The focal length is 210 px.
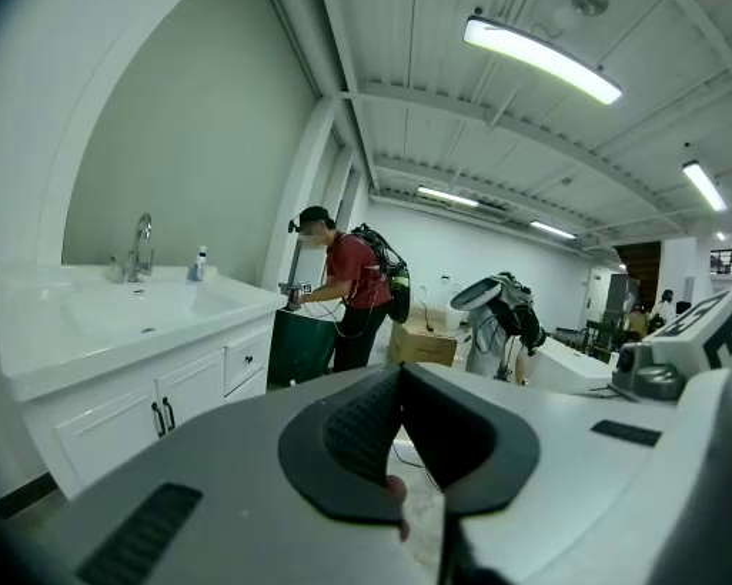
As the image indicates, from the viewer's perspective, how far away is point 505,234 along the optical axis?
11.821ft

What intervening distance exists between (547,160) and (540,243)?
224.9cm

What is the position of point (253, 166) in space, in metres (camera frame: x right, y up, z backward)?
(-0.824, 0.857, -1.302)

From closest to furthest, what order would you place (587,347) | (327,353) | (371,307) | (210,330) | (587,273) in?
(210,330) < (371,307) < (327,353) < (587,347) < (587,273)

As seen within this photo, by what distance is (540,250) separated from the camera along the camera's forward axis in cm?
350.3

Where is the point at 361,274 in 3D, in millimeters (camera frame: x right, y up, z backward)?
(-29, 112, -1355)

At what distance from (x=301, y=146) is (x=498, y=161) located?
2555 millimetres

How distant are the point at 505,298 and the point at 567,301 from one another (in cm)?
390.8

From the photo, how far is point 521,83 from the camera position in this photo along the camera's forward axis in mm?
918

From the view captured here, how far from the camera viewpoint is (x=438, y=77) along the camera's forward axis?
51.84 inches

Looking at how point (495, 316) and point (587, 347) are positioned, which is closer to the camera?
point (495, 316)

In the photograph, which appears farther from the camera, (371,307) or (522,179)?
(522,179)

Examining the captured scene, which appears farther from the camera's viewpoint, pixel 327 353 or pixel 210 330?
pixel 327 353

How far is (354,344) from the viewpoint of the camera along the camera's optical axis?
4.752 feet

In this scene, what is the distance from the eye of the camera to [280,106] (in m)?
1.25

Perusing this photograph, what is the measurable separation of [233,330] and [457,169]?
11.475ft

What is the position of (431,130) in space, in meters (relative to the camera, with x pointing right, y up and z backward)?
(0.767, 2.014, -2.133)

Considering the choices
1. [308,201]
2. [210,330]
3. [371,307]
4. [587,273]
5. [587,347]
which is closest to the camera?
[210,330]

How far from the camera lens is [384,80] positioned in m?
1.54

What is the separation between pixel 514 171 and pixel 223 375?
371.4 centimetres

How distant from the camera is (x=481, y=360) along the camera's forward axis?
147.6cm

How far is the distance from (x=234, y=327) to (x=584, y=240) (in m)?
5.74

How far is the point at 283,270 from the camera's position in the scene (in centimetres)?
194.1
